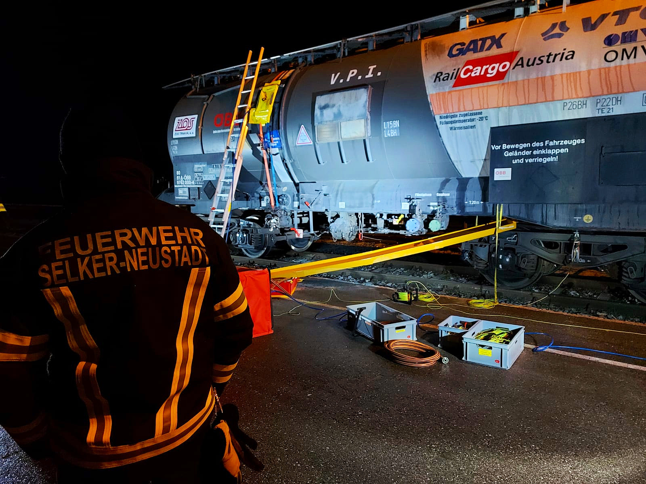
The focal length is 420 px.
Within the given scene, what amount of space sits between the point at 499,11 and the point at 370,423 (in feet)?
21.8

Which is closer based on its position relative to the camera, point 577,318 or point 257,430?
point 257,430

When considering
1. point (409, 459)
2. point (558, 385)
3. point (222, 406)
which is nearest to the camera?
point (222, 406)

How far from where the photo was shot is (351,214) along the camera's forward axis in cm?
869

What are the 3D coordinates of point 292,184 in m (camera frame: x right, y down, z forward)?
(-0.66, -1.27, 9.19)

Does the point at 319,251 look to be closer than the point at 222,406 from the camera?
No

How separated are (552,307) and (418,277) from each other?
7.96 feet

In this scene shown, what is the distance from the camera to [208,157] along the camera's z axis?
33.0 feet

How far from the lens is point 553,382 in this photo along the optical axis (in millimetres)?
4129

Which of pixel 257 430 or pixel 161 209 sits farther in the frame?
pixel 257 430

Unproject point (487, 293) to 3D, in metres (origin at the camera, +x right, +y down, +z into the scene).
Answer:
(2.77, 0.86, 7.05)

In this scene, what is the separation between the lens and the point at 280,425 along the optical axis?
11.7 ft

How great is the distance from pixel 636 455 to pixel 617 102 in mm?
4337

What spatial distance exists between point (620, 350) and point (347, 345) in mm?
3136

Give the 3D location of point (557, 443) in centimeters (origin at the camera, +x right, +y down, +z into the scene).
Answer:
(180, 154, 322)

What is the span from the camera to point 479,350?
4570 millimetres

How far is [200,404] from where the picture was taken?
1824 millimetres

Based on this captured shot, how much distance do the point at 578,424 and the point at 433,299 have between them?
357 centimetres

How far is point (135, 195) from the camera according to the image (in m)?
1.68

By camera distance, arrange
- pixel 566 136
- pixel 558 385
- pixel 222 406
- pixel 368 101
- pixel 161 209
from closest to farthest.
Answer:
pixel 161 209 < pixel 222 406 < pixel 558 385 < pixel 566 136 < pixel 368 101

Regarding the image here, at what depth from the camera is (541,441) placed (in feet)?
10.6

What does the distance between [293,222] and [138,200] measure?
7.85 m

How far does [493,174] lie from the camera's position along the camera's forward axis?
253 inches
